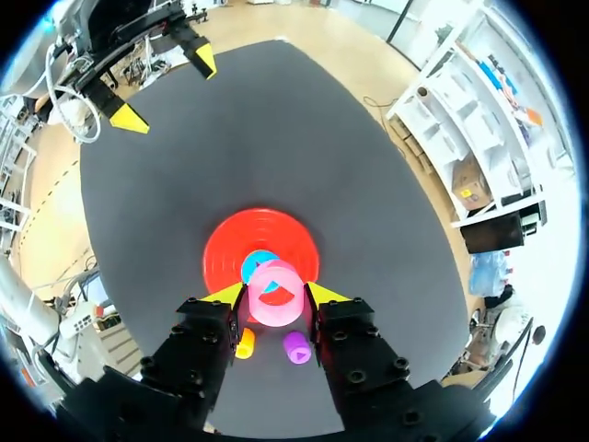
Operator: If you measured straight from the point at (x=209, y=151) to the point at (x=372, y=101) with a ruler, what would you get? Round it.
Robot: The estimated distance from the point at (x=372, y=101) to the point at (x=209, y=151) is 162 cm.
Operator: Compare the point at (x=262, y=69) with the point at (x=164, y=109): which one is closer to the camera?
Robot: In the comparison between the point at (x=262, y=69) and the point at (x=164, y=109), the closer to the camera is the point at (x=164, y=109).
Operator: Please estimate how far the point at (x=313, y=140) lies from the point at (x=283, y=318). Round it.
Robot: The vector from the point at (x=313, y=140) to the point at (x=283, y=318) has a length of 32 cm.
